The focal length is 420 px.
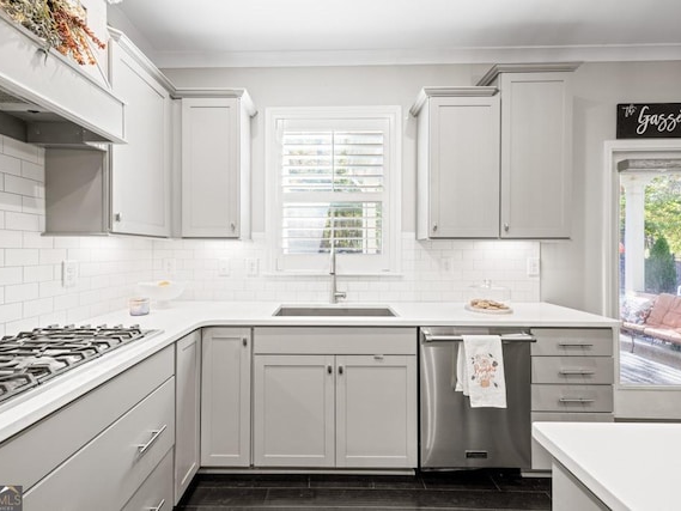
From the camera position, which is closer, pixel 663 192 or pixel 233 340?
pixel 233 340

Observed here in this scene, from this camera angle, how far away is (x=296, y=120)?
3.07 metres

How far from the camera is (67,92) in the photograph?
1355mm

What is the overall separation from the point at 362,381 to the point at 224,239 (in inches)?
50.1

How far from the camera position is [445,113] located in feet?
8.88

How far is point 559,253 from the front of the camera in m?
3.07

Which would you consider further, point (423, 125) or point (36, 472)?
point (423, 125)

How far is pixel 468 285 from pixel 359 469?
147 centimetres

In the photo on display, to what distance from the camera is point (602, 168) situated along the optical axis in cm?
306

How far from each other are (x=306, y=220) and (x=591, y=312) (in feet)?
7.13

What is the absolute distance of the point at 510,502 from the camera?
86.5 inches

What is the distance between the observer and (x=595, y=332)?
2.35m

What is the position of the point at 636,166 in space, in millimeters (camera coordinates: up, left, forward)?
(630, -2099, 3025)

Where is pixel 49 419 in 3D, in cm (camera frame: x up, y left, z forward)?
(-42, 75, 105)

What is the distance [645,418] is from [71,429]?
352 cm

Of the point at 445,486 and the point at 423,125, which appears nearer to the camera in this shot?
the point at 445,486

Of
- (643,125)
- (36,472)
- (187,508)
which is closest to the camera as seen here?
(36,472)

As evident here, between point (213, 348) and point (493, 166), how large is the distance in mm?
2049

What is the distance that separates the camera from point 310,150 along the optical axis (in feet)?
10.1

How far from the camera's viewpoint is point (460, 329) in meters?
2.33

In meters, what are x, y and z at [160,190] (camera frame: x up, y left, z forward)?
(0.39, 1.10, 2.52)

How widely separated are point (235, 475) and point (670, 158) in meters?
3.61

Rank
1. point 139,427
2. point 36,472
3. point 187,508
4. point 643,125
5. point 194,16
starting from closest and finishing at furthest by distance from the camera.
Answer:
point 36,472 < point 139,427 < point 187,508 < point 194,16 < point 643,125
